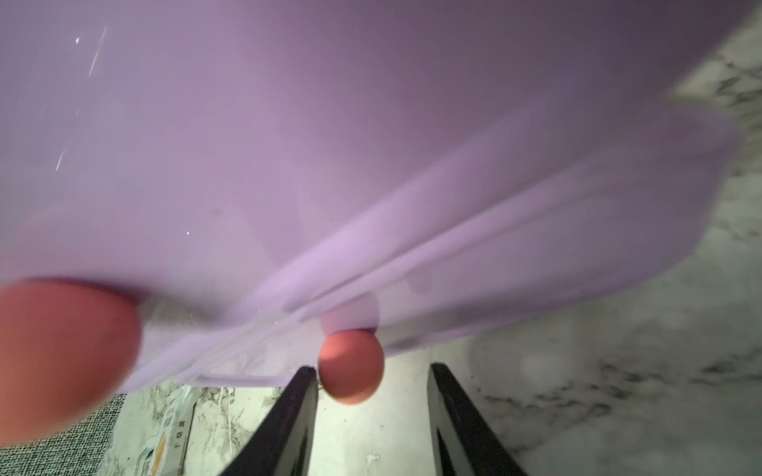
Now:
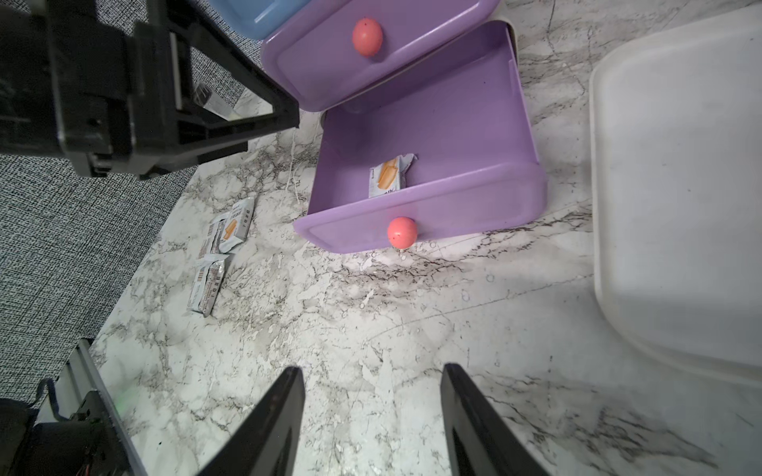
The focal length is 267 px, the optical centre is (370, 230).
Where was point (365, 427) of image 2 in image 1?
out of view
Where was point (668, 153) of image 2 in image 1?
out of view
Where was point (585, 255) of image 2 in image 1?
out of view
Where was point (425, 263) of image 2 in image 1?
out of view
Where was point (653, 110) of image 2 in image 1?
out of view
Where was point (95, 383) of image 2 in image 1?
out of view
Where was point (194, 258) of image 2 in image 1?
out of view
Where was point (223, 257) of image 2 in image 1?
out of view
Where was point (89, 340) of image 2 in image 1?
out of view
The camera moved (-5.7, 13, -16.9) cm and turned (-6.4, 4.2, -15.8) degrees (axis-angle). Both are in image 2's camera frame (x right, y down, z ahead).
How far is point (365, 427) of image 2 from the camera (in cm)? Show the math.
In image 1: out of view, so can't triangulate
Depth ≈ 20.2 cm
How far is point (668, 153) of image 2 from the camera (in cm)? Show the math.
In image 1: out of view, so can't triangulate
Depth ≈ 17.2 cm
